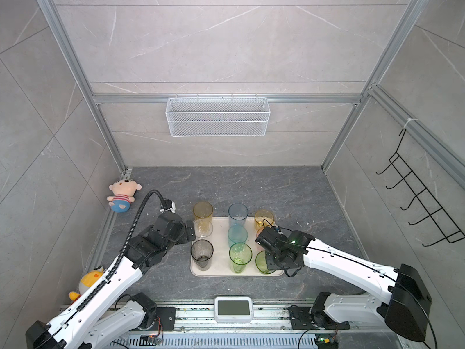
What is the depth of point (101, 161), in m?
1.038
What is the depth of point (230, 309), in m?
0.733
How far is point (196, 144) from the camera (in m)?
1.152
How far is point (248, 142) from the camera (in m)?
1.142
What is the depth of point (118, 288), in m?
0.458
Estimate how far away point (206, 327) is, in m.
0.743
